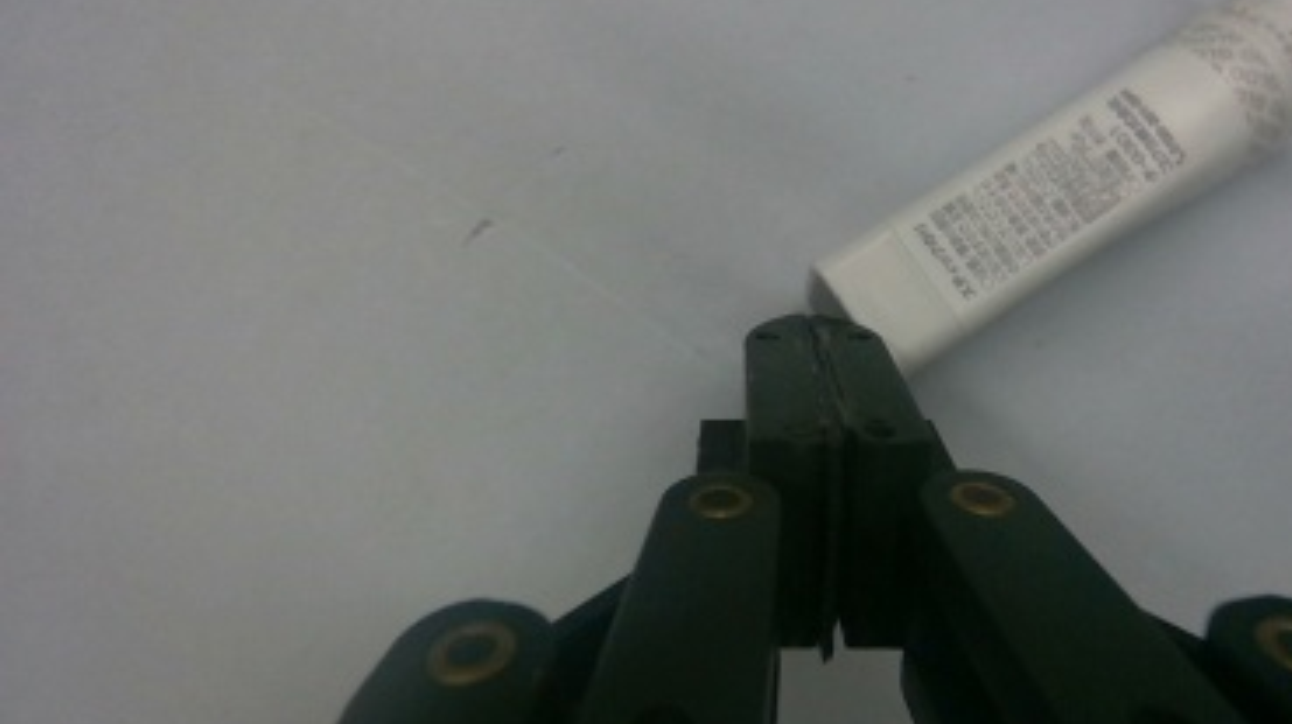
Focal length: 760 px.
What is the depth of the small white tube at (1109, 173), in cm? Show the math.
Physical span ≈ 2.1 cm
Opposite edges: (1064, 105), (1142, 221)
Span in the image = sqrt((1142 - 1064)^2 + (221 - 105)^2) = 140 px
Distance = focal length * physical span / span in the image = 760 * 2.1 / 140 = 11.4 cm
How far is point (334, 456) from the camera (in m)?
0.115
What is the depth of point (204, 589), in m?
0.110
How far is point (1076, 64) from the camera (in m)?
0.134
